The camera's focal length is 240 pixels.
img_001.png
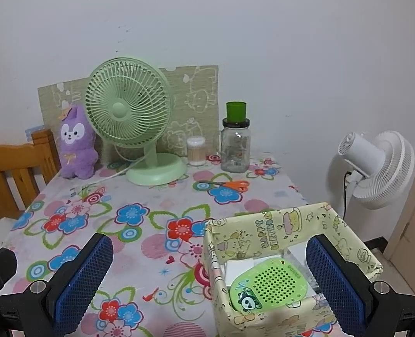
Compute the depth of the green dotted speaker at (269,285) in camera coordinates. 251 millimeters, roughly.
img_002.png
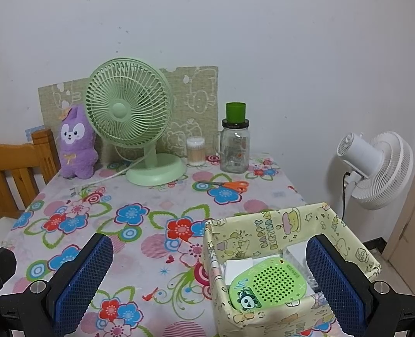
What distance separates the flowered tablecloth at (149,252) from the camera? Maybe 392 millimeters.
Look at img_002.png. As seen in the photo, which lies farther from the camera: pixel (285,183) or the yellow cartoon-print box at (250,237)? I'd go with pixel (285,183).
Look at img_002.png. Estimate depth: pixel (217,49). Somewhere near 639 millimeters.
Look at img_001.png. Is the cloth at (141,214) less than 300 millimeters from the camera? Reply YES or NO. NO.
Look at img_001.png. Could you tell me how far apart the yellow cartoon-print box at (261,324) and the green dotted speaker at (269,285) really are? That's roughly 74 millimeters.
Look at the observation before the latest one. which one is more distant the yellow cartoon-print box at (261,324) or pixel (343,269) The yellow cartoon-print box at (261,324) is more distant.
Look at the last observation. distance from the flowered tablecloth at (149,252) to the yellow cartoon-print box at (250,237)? Estimated: 181 millimeters.
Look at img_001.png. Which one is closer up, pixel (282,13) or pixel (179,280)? Pixel (179,280) is nearer the lens.
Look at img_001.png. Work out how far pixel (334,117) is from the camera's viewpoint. 764 millimeters, roughly.
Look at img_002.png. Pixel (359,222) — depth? Pixel (359,222) sits about 1063 millimeters away.
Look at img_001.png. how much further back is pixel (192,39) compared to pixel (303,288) It's 378 millimeters deeper.
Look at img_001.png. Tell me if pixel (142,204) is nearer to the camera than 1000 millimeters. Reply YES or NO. YES.
